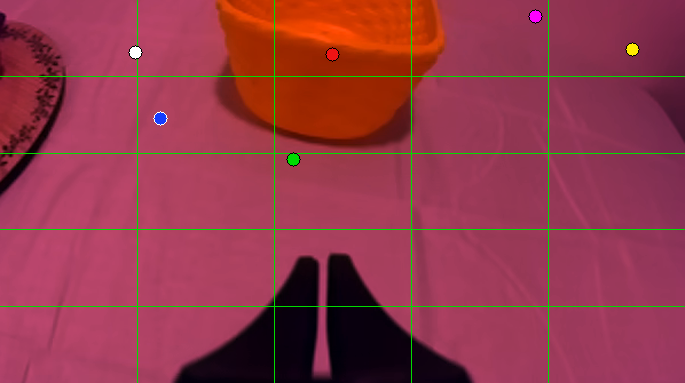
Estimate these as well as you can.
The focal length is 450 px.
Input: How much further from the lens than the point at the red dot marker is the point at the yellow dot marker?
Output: 13.6 inches.
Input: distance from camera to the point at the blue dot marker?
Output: 13.7 inches.
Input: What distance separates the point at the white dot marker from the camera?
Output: 15.6 inches.
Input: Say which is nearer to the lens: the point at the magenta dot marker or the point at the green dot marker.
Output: The point at the green dot marker.
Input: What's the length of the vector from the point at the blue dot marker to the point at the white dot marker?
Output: 4.2 inches.
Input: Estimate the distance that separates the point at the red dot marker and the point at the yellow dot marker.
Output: 25.3 inches.
